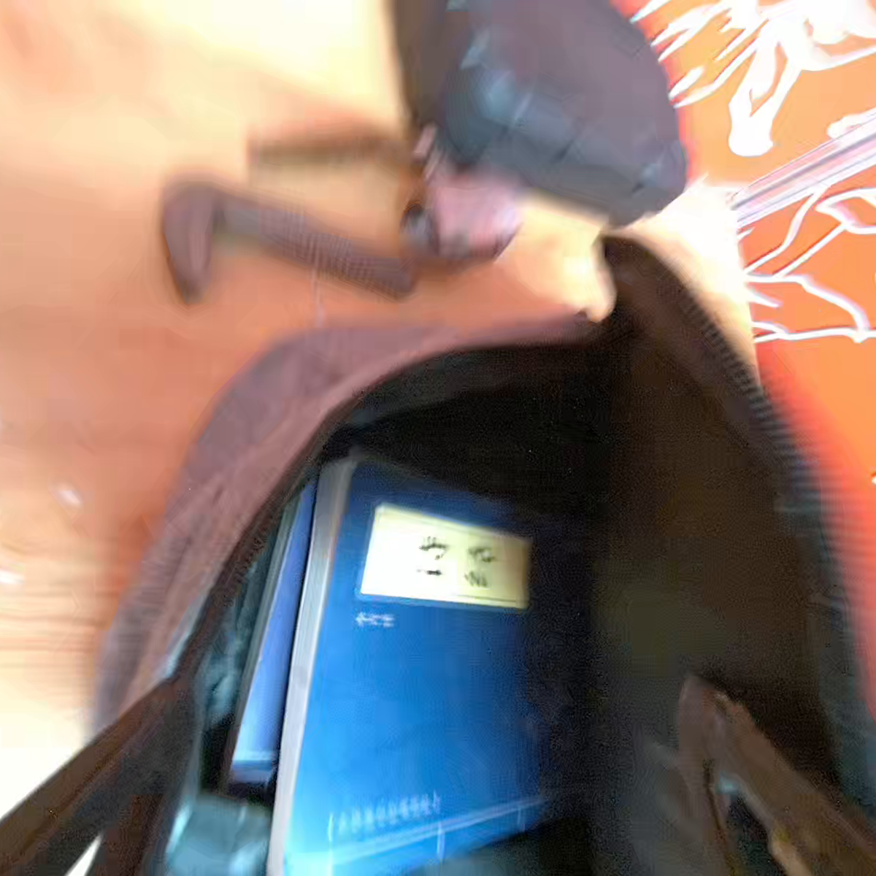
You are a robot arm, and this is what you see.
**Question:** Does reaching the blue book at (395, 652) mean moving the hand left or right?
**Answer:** Left.

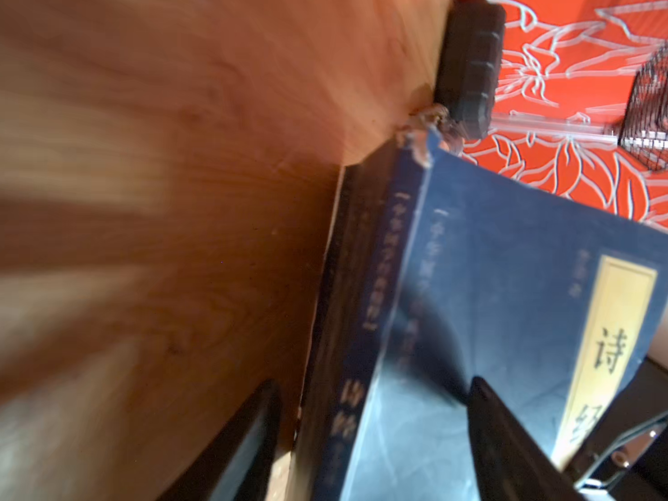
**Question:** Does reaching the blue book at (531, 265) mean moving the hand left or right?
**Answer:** Right.

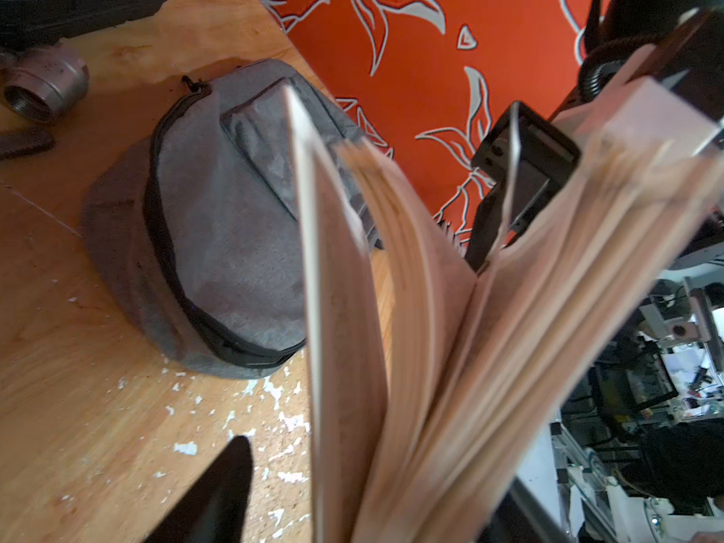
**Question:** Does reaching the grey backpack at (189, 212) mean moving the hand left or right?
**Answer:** Left.

